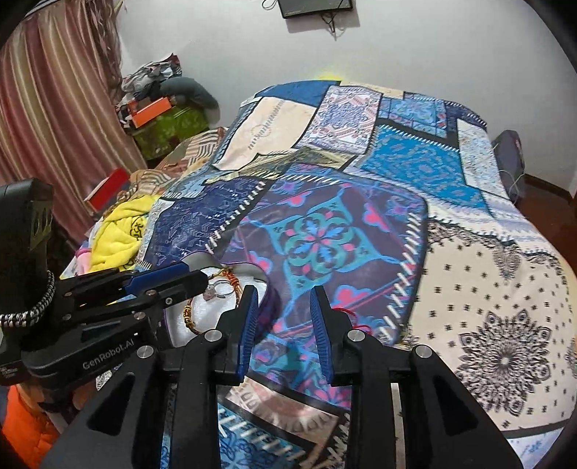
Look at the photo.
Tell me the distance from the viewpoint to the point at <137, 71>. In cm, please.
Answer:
It's about 107 centimetres away.
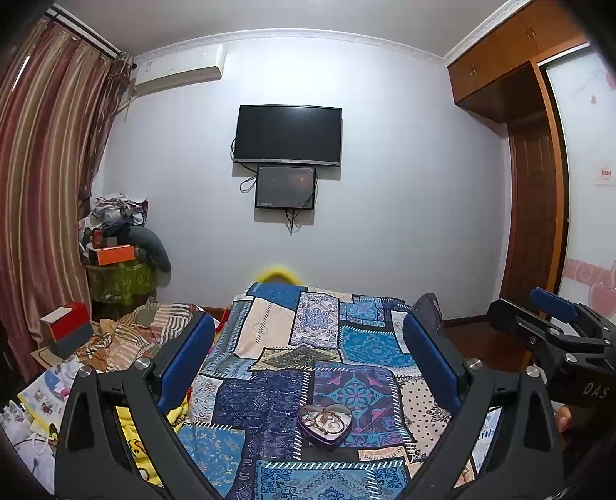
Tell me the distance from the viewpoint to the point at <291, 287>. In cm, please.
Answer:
It's about 104 centimetres away.
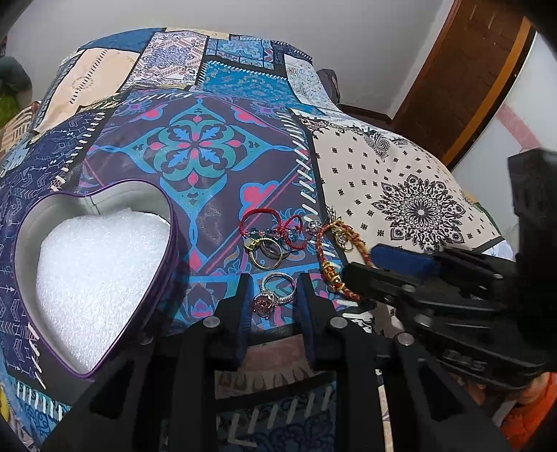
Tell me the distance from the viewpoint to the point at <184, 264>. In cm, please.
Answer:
It's about 12 centimetres away.
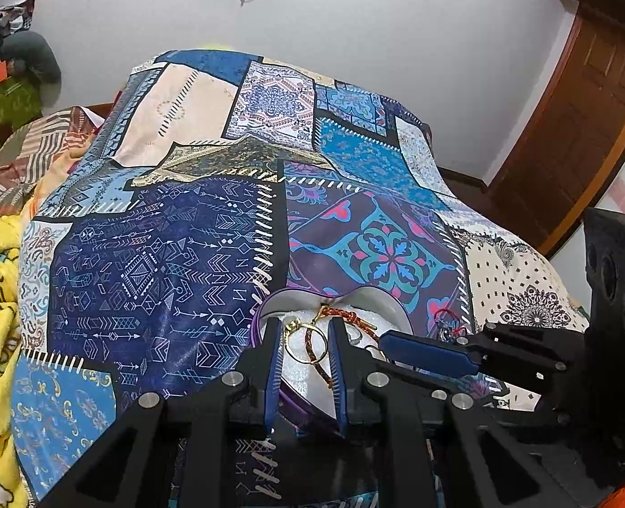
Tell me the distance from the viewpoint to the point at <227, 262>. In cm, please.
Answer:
It's about 19 centimetres away.
